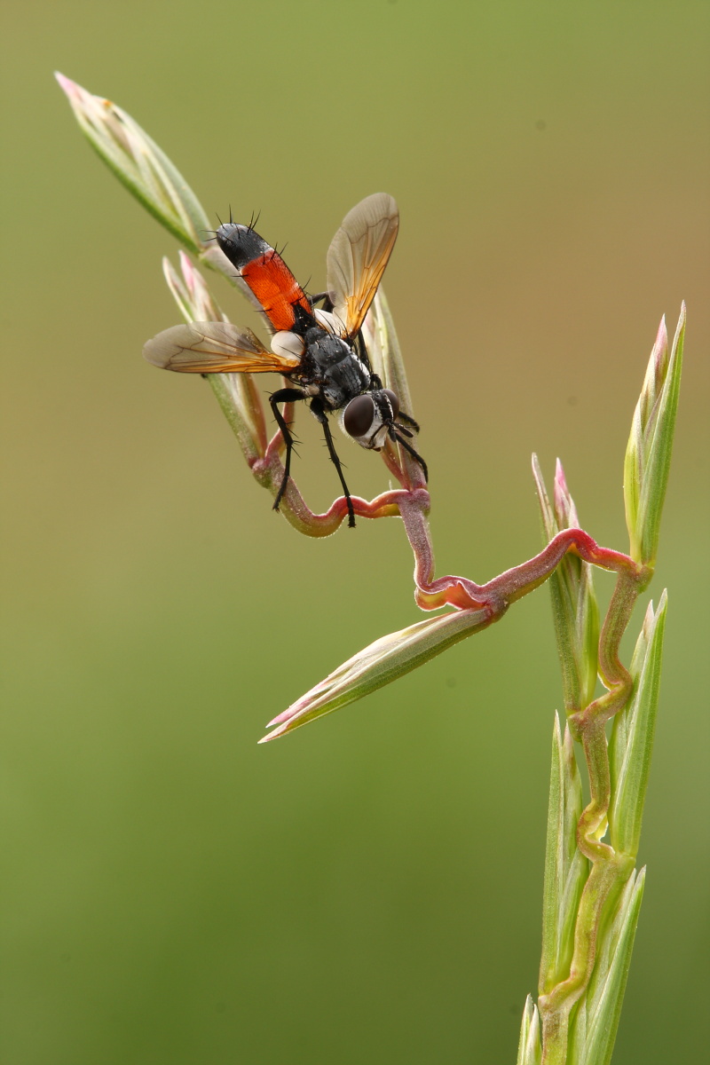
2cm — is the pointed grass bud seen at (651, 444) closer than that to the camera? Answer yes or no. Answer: no
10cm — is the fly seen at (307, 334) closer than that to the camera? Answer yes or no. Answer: yes
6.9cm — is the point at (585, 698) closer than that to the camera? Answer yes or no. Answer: yes
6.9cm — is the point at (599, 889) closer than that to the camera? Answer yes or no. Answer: yes
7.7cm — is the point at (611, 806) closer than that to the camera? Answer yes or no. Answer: yes
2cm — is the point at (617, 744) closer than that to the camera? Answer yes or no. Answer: no
